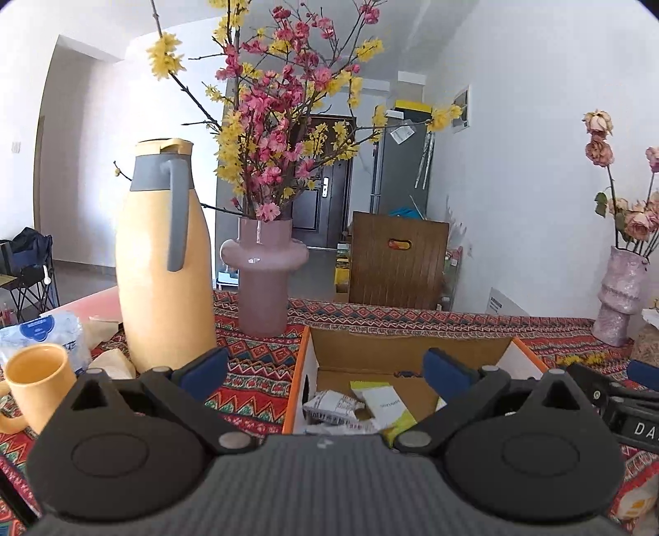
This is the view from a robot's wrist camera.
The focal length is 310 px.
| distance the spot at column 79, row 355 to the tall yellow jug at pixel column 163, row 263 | 18.9 centimeters |
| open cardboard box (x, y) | column 412, row 351 |
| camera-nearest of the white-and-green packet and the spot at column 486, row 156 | The white-and-green packet |
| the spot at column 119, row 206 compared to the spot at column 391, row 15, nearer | The spot at column 391, row 15 |
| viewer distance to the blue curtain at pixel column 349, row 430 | Not in the image |
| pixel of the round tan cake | Not in frame |
